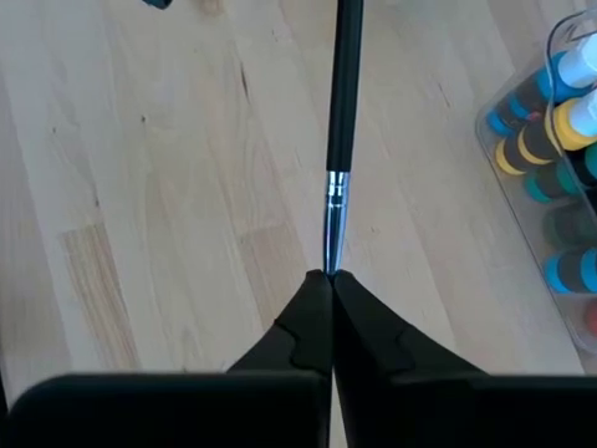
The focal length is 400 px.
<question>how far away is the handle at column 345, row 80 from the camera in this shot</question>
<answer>10.0 cm</answer>
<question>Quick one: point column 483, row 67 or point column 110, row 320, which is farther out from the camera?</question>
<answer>point column 483, row 67</answer>
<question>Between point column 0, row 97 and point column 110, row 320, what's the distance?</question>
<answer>20.0 cm</answer>
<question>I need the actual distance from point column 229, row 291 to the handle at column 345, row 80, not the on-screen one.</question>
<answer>23.7 cm</answer>
